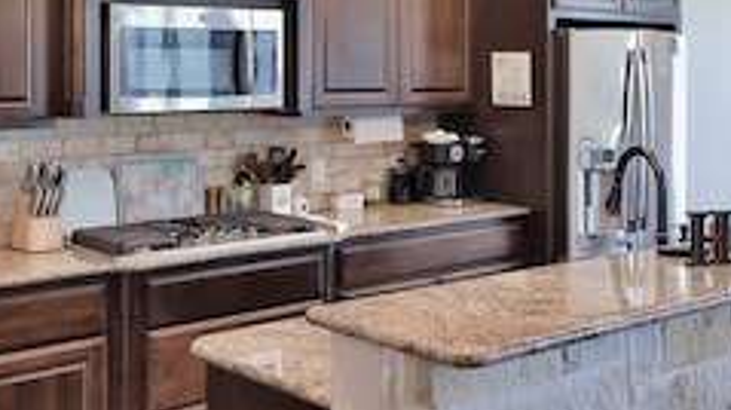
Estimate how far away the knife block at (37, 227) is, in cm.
368.0
